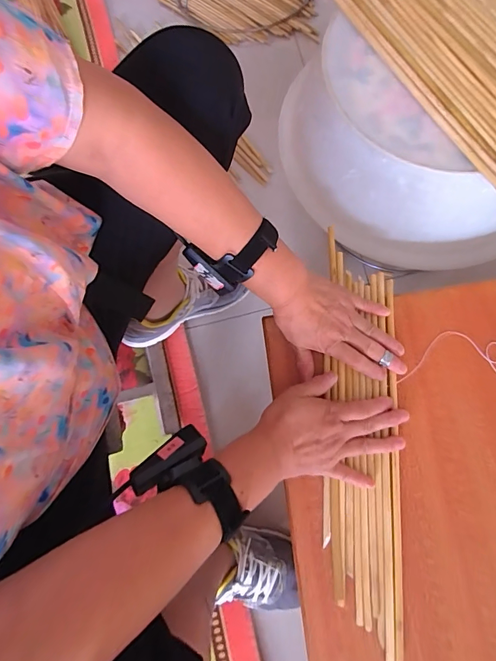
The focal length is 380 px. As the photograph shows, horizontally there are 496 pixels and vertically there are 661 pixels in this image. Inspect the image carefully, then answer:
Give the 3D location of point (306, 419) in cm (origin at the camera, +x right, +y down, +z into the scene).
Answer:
(6.9, 8.8, 41.4)

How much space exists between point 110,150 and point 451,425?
17.36 inches

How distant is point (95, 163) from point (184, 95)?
0.14m

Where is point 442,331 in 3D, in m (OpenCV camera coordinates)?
(0.246, -0.003, 0.443)

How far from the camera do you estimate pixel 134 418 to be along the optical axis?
72.7 centimetres

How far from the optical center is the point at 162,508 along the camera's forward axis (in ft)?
1.10

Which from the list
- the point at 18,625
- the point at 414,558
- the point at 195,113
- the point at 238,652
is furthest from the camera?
the point at 238,652

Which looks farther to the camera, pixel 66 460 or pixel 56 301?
pixel 66 460

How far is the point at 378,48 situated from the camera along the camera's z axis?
1.379ft

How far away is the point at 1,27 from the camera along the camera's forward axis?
0.20 m

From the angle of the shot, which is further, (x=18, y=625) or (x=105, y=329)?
(x=105, y=329)

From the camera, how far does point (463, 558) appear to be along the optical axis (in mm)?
412

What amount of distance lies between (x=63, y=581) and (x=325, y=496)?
261 millimetres

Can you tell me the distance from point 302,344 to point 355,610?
28.1cm

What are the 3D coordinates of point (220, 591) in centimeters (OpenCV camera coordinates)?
(-2.3, 33.4, 56.7)

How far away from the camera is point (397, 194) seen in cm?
43.9

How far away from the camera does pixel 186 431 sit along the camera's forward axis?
1.341 ft

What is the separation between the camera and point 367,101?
16.49 inches

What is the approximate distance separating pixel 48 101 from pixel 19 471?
0.763 ft

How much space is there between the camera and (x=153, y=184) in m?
0.31

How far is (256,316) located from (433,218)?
37.7cm

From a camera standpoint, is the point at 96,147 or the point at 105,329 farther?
the point at 105,329

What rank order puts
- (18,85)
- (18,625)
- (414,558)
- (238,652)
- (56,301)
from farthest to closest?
1. (238,652)
2. (414,558)
3. (56,301)
4. (18,625)
5. (18,85)
